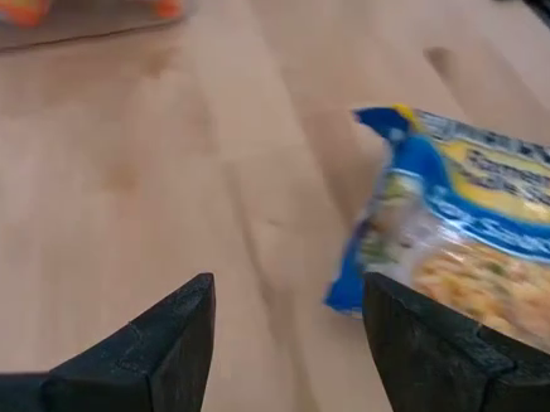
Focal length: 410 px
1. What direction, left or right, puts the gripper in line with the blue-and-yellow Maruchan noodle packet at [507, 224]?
right
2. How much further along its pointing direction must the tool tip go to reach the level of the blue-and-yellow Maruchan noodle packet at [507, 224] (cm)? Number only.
5.5
